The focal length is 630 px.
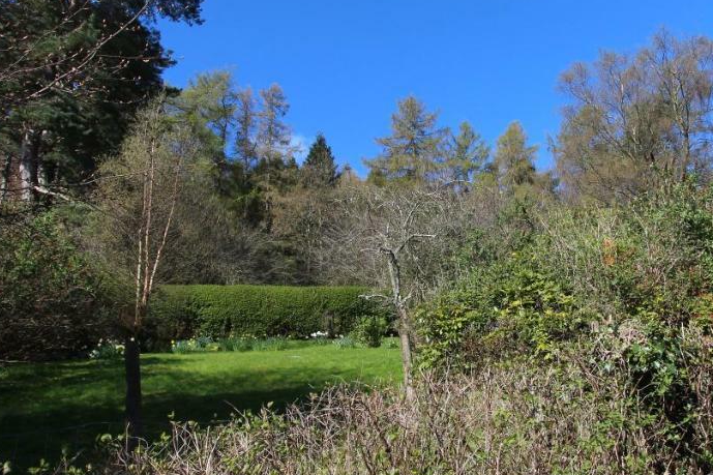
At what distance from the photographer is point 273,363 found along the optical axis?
11.9 metres

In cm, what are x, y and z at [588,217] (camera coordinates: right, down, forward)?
(395, -34, 1030)

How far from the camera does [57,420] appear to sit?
7300 mm

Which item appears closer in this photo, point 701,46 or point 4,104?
point 4,104

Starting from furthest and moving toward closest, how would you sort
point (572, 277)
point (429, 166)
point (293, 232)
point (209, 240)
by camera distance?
1. point (429, 166)
2. point (293, 232)
3. point (209, 240)
4. point (572, 277)

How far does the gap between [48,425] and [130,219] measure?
383 inches

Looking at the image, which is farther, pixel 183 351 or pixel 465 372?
pixel 183 351

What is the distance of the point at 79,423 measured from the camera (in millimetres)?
7140

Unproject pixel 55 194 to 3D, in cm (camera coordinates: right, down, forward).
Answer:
(-254, -36, 604)

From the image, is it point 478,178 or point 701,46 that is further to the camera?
point 478,178

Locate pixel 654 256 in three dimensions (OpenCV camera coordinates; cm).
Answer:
(411, 25, 818)

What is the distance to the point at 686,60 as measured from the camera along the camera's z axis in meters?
24.6

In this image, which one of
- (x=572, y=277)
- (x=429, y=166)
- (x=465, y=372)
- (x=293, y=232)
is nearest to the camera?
(x=465, y=372)

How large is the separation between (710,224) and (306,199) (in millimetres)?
22523

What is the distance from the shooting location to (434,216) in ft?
49.4

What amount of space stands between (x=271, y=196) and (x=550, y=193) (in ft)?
44.1

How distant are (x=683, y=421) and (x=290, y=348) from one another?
13.0 metres

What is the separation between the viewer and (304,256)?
29.3 m

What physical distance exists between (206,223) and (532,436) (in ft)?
67.8

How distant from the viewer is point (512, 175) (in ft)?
117

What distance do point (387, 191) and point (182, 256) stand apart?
6.61 metres

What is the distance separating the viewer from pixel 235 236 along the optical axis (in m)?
26.6

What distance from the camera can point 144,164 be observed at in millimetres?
17897
